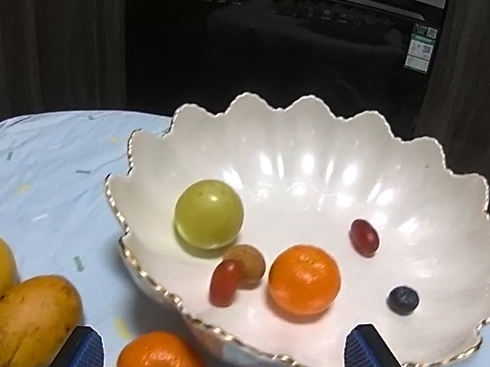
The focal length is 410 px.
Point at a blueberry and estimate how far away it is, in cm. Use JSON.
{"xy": [401, 299], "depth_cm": 24.9}
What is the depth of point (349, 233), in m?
0.32
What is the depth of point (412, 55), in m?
0.61
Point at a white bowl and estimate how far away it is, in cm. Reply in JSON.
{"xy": [307, 172], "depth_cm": 36.3}
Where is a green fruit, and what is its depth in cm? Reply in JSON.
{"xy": [208, 213], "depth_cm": 26.5}
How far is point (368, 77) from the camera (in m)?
0.66
